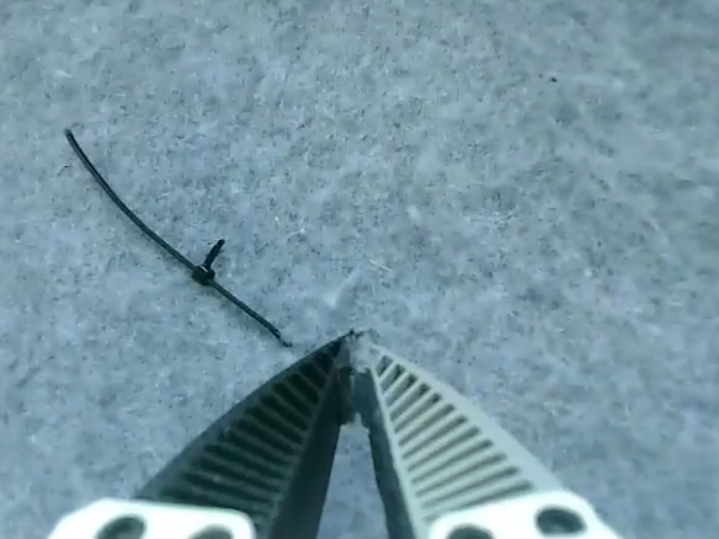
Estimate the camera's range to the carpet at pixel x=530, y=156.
Estimated at 13.4 cm.
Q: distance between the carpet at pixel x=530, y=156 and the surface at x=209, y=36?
About 9.8 cm.
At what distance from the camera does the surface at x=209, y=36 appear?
The surface at x=209, y=36 sits about 16.3 cm away.
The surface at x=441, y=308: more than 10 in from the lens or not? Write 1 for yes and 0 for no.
0
